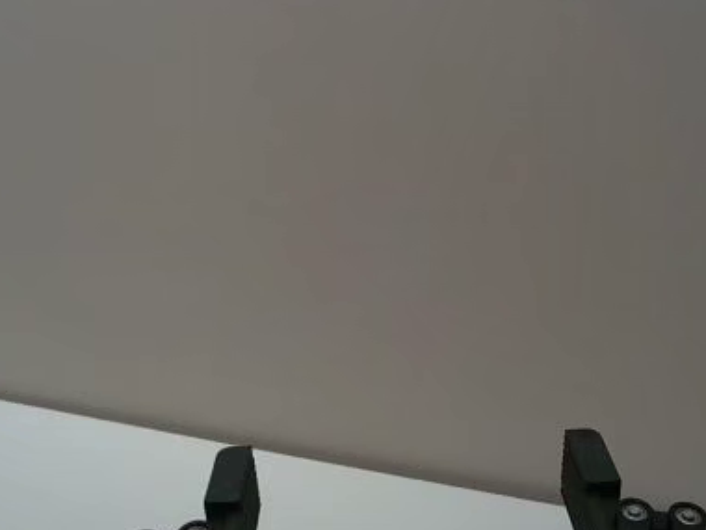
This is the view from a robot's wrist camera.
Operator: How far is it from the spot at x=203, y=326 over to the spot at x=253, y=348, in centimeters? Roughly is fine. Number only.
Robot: 4
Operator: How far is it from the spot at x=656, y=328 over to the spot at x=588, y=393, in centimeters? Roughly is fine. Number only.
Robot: 6
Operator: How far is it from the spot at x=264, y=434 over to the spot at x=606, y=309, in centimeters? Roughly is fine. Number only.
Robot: 24
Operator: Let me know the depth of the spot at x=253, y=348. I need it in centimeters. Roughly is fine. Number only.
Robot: 46
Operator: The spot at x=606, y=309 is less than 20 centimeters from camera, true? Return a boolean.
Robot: false
